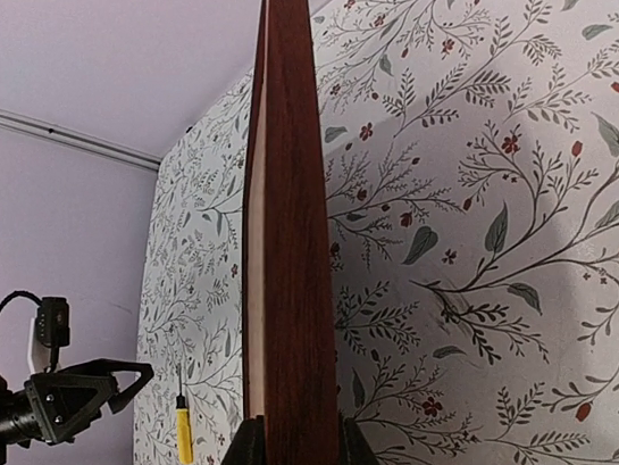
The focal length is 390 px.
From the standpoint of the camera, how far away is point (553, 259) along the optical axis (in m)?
0.196

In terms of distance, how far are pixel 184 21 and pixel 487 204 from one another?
19.51 inches

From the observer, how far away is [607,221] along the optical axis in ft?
0.570

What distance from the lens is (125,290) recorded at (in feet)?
2.601

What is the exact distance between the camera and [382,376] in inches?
10.64

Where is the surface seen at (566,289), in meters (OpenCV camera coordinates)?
(0.146, 0.032, 0.186)

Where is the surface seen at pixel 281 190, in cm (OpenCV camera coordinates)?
(-0.7, -1.0, 9.5)

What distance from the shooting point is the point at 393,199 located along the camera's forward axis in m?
0.301

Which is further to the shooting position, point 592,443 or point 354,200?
point 354,200

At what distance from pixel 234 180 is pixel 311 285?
457mm

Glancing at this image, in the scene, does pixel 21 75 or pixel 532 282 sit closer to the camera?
pixel 532 282

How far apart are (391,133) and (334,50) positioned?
0.521 feet

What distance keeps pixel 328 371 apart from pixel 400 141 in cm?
26.0

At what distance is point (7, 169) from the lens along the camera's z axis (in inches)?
25.95

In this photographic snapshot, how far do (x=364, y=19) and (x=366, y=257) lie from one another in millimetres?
264

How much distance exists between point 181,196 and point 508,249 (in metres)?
0.590

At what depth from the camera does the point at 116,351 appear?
0.744 meters

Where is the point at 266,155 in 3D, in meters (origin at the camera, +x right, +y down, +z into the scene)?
(-0.011, -0.020, 0.099)

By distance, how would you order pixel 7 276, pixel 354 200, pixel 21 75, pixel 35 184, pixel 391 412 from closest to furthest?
1. pixel 391 412
2. pixel 354 200
3. pixel 21 75
4. pixel 7 276
5. pixel 35 184

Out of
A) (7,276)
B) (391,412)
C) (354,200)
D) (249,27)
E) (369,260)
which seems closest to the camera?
(391,412)

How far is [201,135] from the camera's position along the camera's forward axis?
0.668m

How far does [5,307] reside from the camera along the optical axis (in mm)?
605

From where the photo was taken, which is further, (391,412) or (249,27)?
(249,27)
